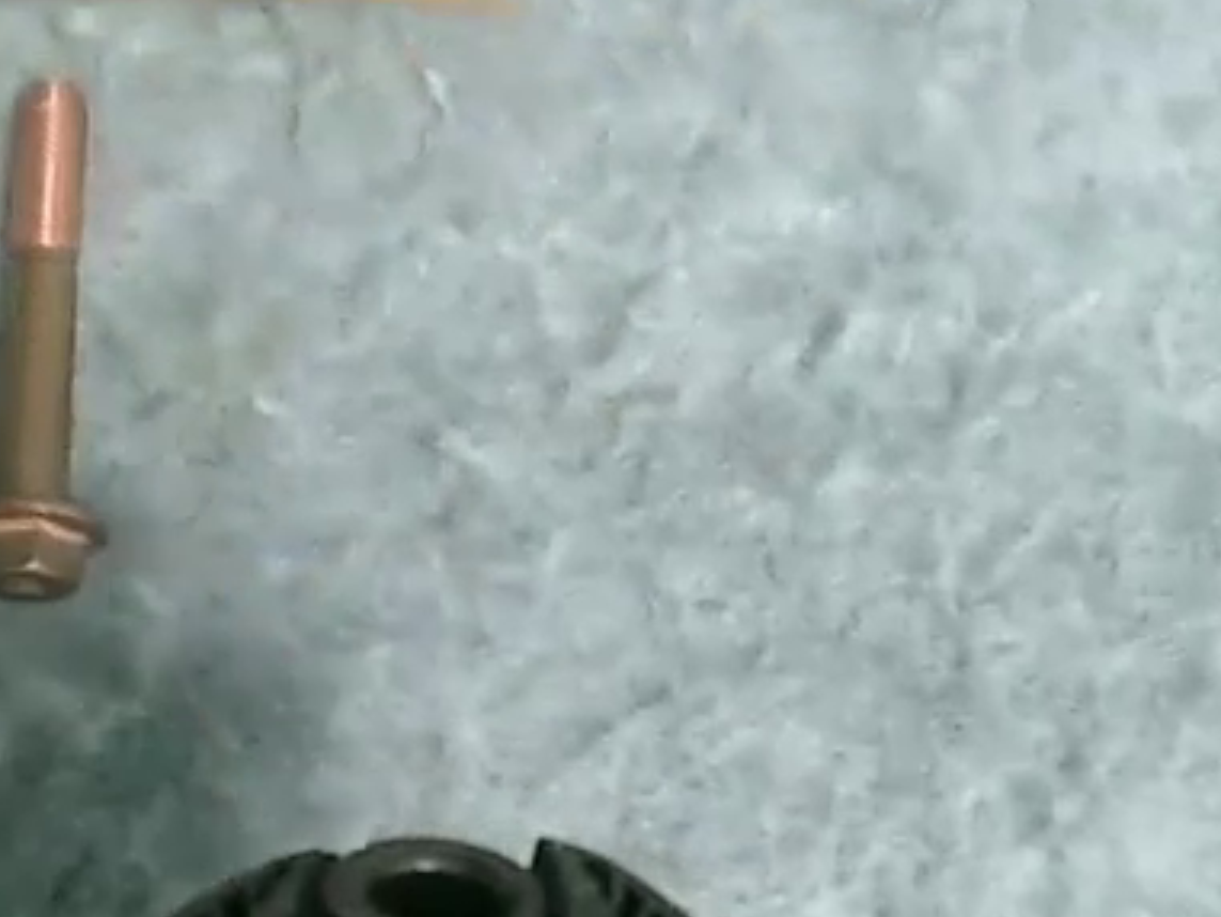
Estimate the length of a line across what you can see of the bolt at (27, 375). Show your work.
Real size ≈ 7.5 cm
Edges: (27, 88), (27, 601)
Apparent size = 601 - 88 = 513 px
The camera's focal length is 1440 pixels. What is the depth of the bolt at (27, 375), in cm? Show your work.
Distance from the camera = focal length * real size / apparent size = 1440 * 7.5 / 513 = 21.1 cm
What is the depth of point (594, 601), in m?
0.19
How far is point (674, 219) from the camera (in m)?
0.20
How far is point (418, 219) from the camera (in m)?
0.20
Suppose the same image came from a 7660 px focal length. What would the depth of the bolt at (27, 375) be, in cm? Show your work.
Distance from the camera = focal length * real size / apparent size = 7660 * 7.5 / 513 = 112.0 cm
